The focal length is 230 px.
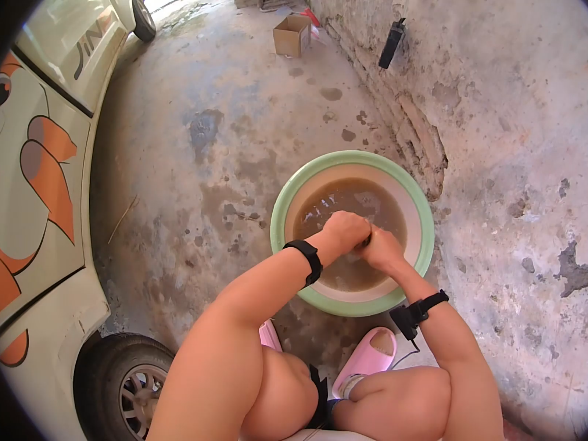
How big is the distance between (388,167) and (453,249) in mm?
279

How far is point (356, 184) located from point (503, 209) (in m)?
0.365

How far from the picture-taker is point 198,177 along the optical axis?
654mm

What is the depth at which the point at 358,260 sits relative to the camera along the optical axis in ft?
1.796

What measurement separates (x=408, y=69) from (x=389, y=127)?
0.776ft

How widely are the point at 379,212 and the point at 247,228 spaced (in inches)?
13.83

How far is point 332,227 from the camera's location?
0.386m

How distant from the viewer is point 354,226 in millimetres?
404

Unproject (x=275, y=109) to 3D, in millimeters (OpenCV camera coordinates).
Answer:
(-64, -363, 680)

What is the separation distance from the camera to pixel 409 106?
1.607ft

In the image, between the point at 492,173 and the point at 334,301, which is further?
the point at 334,301

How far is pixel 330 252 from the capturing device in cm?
35.3

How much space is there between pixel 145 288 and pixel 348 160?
72.3 cm

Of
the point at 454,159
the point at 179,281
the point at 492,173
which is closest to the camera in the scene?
the point at 492,173

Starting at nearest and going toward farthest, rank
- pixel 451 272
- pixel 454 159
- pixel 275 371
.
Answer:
pixel 275 371, pixel 454 159, pixel 451 272

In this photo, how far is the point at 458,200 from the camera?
0.415m

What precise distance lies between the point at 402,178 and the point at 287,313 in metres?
0.449

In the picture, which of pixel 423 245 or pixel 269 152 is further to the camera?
pixel 269 152

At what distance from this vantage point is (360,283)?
0.532 metres

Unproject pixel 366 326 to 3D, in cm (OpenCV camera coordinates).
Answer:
(19.0, 28.7, 54.0)

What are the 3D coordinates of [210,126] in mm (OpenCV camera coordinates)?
(-287, -313, 681)

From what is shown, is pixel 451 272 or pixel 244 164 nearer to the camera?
pixel 451 272

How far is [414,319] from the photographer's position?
31.4 cm
